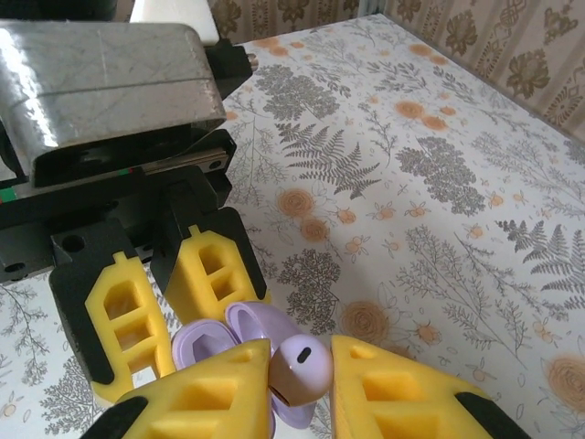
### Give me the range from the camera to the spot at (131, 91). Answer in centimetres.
Approximately 6.9 centimetres.

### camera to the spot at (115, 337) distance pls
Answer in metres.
Approximately 0.109 metres.

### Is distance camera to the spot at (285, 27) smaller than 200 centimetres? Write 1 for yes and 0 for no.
1

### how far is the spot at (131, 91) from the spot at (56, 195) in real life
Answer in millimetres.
Approximately 62 millimetres.

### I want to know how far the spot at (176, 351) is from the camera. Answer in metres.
Approximately 0.114 metres.

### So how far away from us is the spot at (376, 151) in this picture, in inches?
Approximately 17.6 inches.

